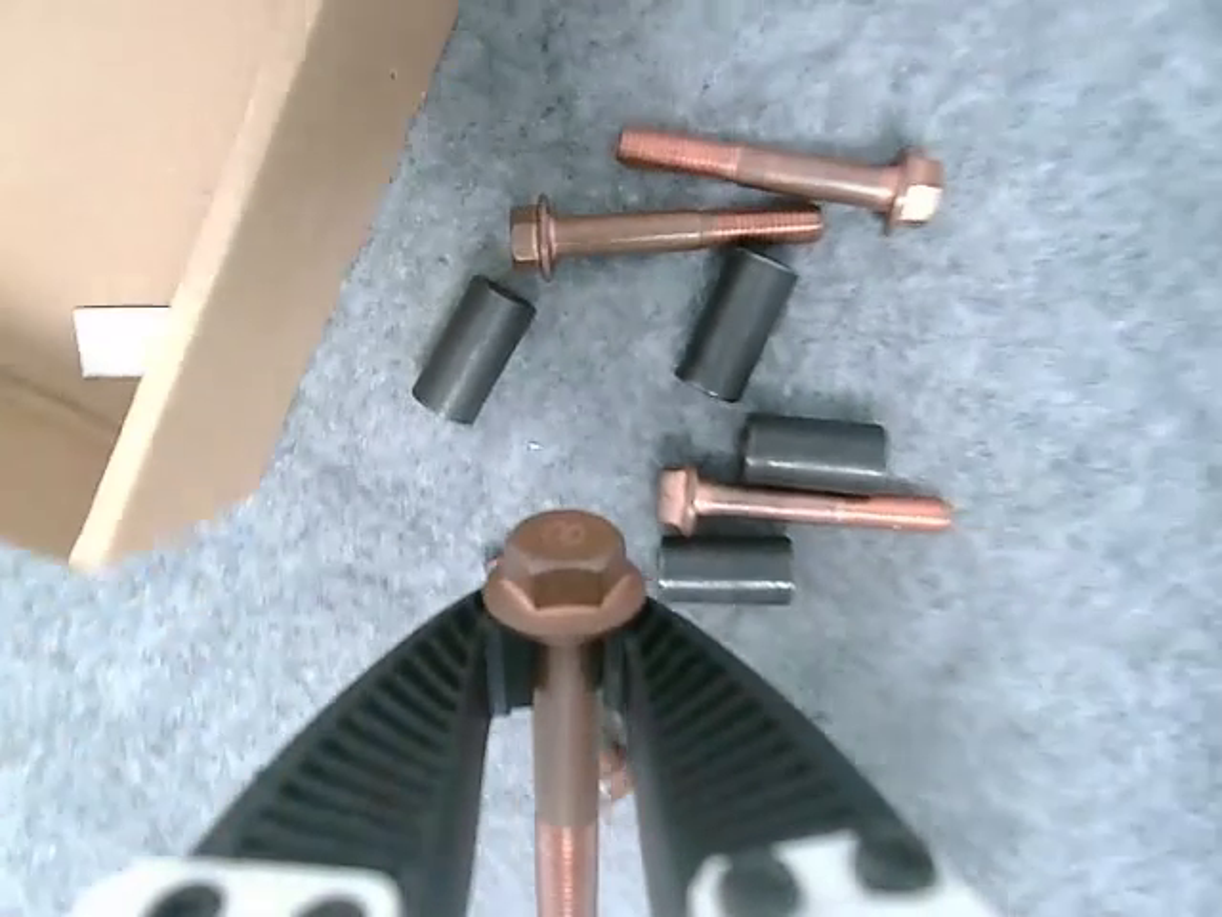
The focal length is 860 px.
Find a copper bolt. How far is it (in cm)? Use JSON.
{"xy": [902, 191], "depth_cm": 19.4}
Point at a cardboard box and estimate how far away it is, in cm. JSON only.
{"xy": [201, 151], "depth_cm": 21.9}
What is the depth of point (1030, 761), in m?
0.24
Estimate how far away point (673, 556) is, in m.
0.22
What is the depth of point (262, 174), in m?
0.15
